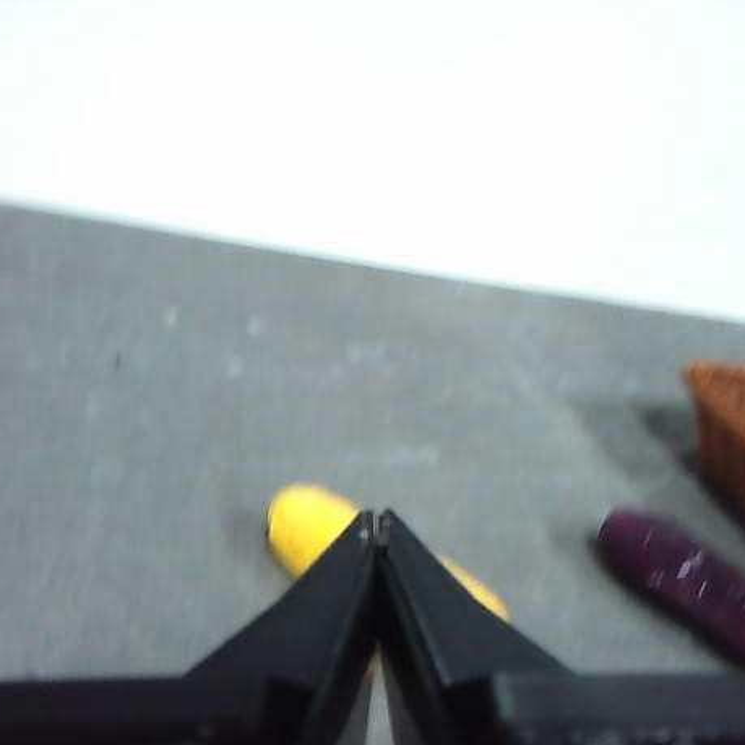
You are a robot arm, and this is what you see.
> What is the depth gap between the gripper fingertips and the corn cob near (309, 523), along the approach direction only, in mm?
186 mm
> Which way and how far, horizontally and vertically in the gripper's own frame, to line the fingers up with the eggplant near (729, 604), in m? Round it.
Right 0.17 m / down 0.16 m
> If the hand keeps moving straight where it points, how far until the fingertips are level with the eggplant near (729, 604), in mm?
190 mm
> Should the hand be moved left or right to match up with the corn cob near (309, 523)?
Left
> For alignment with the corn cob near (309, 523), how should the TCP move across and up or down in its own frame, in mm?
Left 31 mm / down 110 mm
